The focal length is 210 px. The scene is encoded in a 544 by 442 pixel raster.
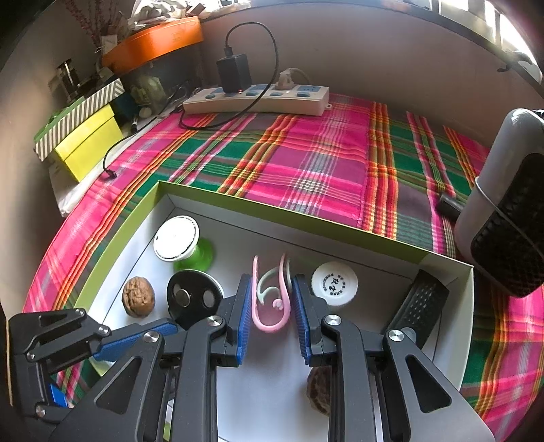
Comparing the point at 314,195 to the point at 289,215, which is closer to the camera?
the point at 289,215

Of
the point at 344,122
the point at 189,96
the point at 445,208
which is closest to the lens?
the point at 445,208

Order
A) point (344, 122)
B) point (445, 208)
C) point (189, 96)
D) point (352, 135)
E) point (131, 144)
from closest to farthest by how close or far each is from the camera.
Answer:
point (445, 208) → point (352, 135) → point (344, 122) → point (131, 144) → point (189, 96)

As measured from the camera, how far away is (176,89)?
38.5 centimetres

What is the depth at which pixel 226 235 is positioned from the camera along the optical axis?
0.156 meters

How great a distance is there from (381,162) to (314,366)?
0.202 m

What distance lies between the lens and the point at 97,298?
116mm

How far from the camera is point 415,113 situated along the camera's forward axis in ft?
0.919

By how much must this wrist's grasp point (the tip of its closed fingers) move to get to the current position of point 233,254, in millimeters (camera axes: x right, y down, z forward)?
(-28, -18, 18)

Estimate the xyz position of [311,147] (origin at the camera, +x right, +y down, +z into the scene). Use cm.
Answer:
(4.5, -8.9, 21.6)

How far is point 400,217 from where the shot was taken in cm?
15.0

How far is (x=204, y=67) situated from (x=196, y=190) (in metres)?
0.478

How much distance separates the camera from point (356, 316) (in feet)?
0.366

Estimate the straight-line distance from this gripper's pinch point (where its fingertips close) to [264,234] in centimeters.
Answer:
3.8

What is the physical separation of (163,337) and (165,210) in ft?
0.432

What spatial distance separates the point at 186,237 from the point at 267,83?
16.65 inches

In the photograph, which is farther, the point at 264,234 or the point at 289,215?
the point at 264,234

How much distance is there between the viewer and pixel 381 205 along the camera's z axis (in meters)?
0.159

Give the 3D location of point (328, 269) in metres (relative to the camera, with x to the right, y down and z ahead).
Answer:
(0.033, 0.023, 0.113)

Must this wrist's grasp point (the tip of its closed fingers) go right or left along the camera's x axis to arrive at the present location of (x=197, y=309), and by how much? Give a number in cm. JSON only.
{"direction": "left", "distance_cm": 4.3}

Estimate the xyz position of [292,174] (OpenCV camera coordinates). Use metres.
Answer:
(0.021, -0.050, 0.190)

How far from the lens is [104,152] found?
1.025 ft

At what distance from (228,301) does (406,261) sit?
4.02 inches

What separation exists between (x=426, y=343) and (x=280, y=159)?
8.04 inches

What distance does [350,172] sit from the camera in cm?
18.6

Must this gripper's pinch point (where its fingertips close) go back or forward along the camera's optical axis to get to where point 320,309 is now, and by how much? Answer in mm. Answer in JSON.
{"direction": "back", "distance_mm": 42}

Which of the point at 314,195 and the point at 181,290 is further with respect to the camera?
the point at 314,195
